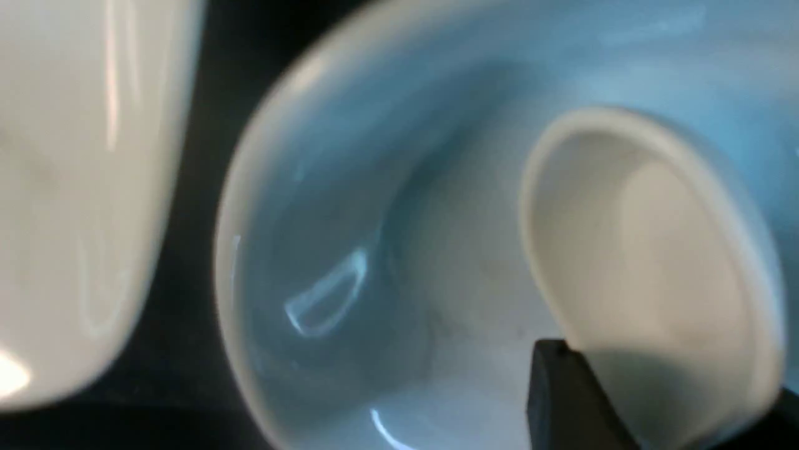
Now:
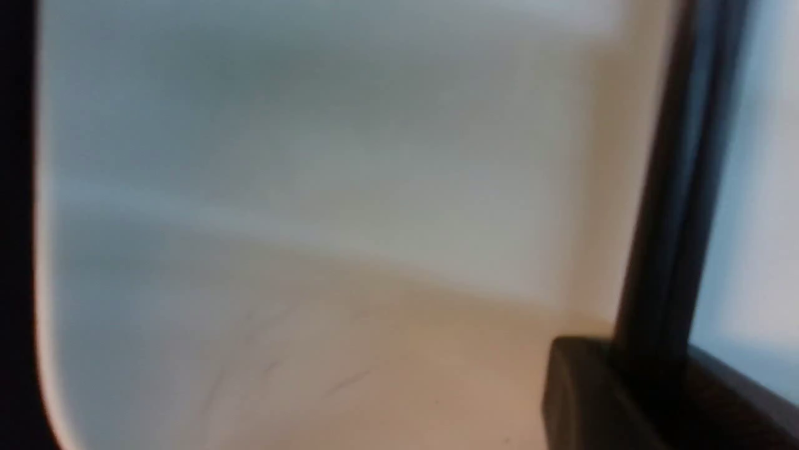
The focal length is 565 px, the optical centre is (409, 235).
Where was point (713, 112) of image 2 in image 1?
out of view
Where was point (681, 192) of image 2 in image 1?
out of view
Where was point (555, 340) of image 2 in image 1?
on the gripper
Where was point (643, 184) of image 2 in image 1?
out of view
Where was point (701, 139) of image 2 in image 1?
out of view
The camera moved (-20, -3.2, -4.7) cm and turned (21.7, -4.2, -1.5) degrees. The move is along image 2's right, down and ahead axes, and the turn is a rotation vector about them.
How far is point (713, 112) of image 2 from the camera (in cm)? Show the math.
Same point in image 1: out of view, so can't triangulate
Estimated depth: about 10.4 cm
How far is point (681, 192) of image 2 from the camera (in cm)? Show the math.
Same point in image 1: out of view, so can't triangulate
Estimated depth: about 10.8 cm
